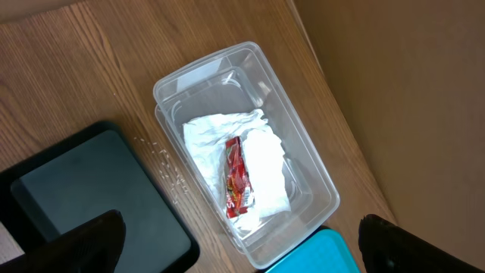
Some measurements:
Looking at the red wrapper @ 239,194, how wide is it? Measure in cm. 3.7 cm
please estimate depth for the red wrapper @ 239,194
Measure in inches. 16.1 in
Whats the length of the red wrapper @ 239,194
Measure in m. 0.130 m
